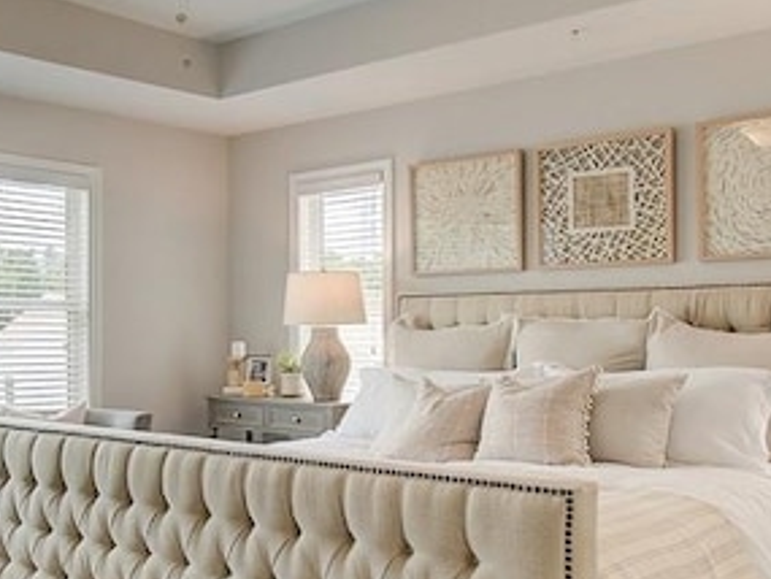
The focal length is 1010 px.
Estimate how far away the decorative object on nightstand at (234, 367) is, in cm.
606.6
